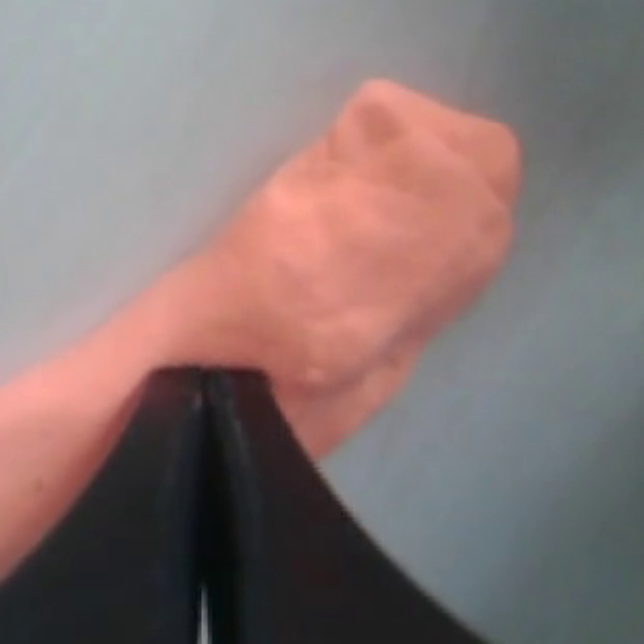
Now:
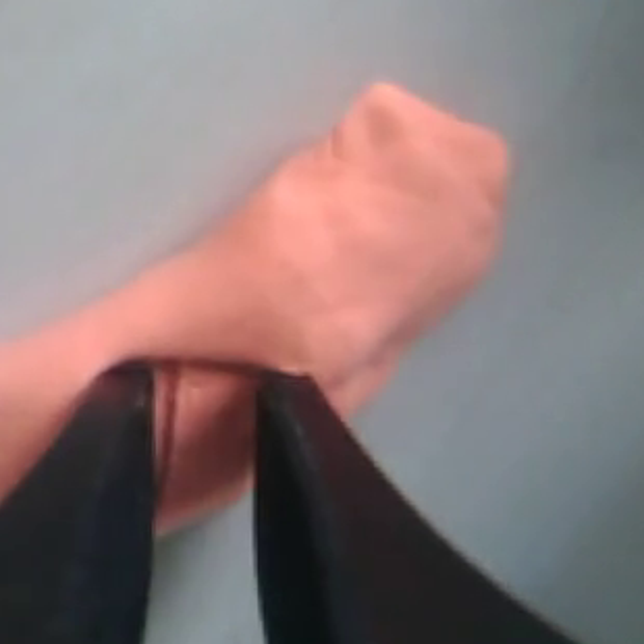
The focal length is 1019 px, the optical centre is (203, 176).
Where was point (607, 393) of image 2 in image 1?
[546, 412]
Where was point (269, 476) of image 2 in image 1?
on the gripper
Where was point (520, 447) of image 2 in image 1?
[459, 476]
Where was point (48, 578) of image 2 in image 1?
on the gripper
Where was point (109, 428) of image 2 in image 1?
on the gripper
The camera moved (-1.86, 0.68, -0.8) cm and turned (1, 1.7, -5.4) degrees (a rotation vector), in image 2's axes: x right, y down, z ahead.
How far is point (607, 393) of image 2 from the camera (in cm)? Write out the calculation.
Same point in image 1: (546, 412)
Lens distortion: small
Without the rotation = (546, 412) rotated by (-1, -1.7, 5.4) degrees = (490, 458)
Disparity in x = 490 - 607 = -117 px
Pixels from centre = 490 - 203 = 287 px
Depth = (focal length × move right - pixels from centre × move ahead) / disparity = (1019 × (-1.86) - 287 × (-0.8)) / (-117) = (-1895.34 - (-229.6)) / (-117) = -1665.74 / (-117) = 14.2 cm
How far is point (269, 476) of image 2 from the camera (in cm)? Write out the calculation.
Same point in image 1: it moves with the camera, so can't triangulate
Estimated depth ≈ 10.3 cm
